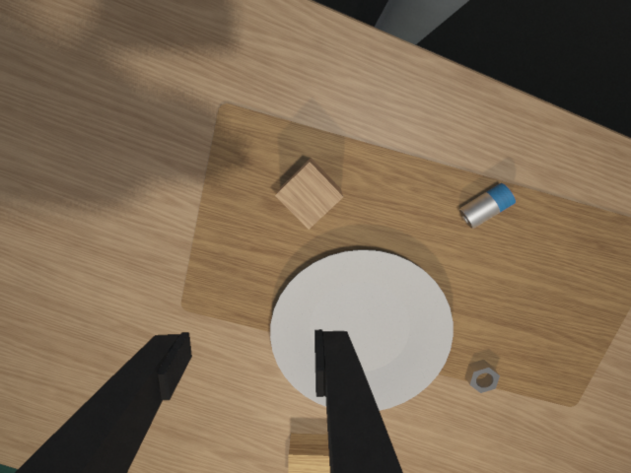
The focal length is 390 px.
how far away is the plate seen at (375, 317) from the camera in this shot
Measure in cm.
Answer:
46.8 centimeters
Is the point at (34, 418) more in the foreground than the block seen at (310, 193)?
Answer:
No
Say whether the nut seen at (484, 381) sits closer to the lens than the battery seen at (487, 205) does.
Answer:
No
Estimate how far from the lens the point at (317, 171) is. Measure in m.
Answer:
0.378 meters
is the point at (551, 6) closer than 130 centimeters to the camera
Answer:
Yes
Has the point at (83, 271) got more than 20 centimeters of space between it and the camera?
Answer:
Yes
